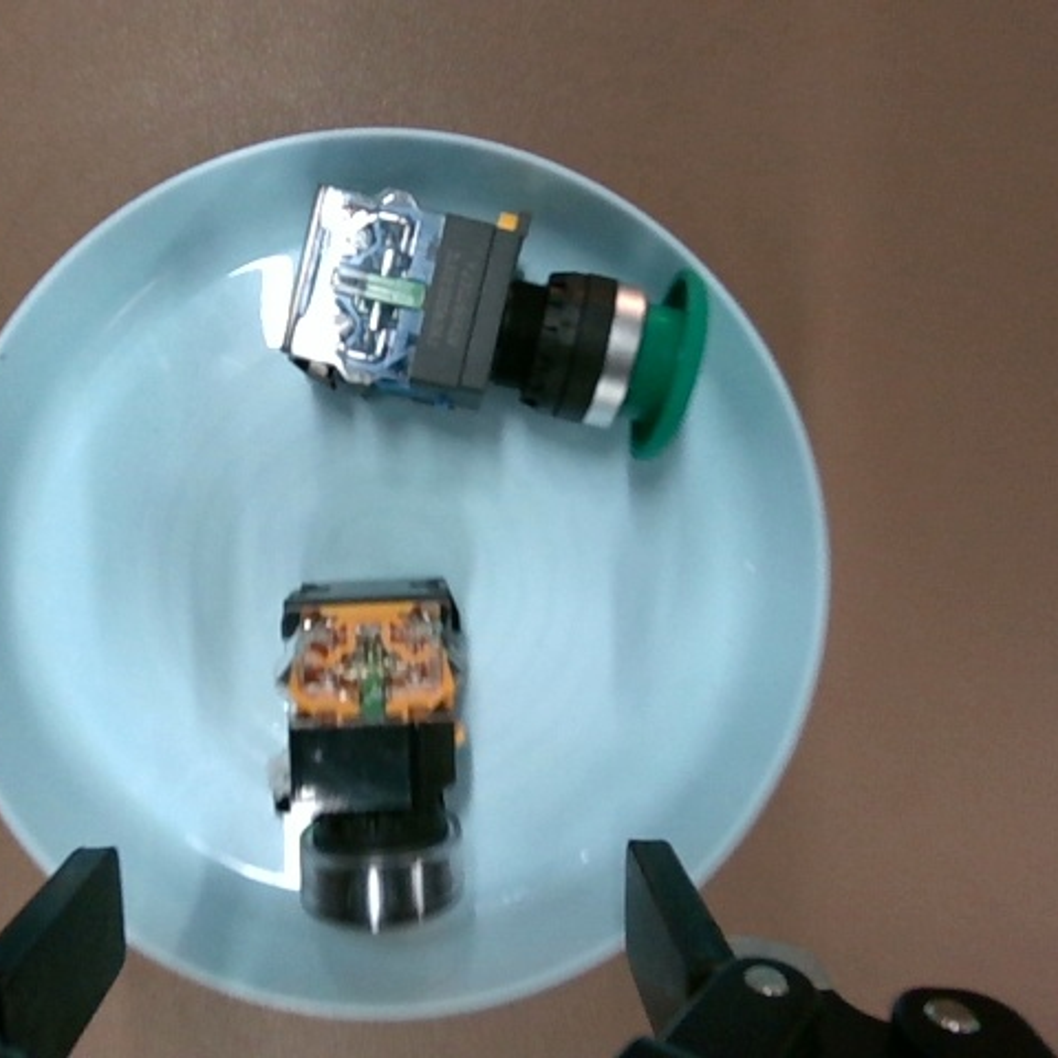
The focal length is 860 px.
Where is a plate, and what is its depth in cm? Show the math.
Location: (148, 479)
Edge pixels: (44, 280), (718, 862)
Apparent size = sqrt((718 - 44)^2 + (862 - 280)^2) = 891 px
True size ≈ 18.4 cm
Depth = focal length * true size / apparent size = 860 * 18.4 / 891 = 17.8 cm
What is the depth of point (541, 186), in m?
0.169
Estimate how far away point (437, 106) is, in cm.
18.6
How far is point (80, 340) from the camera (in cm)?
17.9
